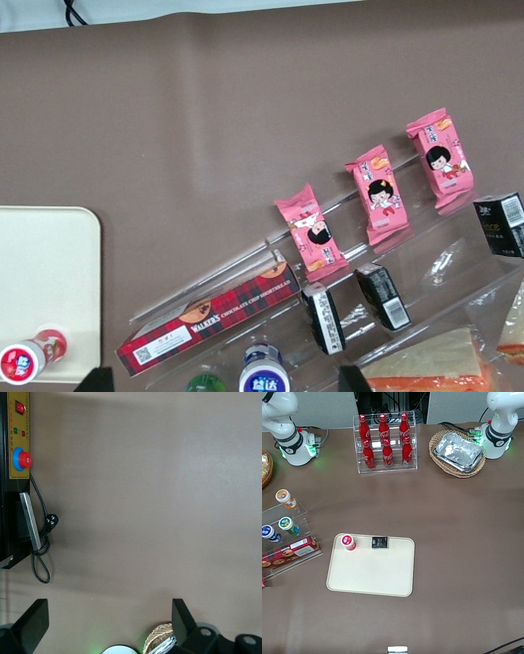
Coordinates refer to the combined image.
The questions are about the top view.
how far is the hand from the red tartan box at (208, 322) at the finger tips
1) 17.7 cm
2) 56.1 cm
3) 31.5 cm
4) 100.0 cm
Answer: 3
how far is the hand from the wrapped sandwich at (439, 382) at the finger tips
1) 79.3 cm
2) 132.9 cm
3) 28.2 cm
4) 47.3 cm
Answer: 3
